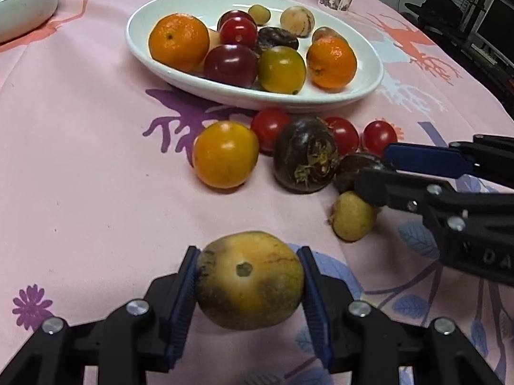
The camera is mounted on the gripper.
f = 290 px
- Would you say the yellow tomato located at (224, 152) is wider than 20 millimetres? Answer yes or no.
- Yes.
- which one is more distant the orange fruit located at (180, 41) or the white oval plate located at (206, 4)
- The white oval plate.
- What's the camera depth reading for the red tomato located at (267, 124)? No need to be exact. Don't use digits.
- One hundred eighty-three millimetres.
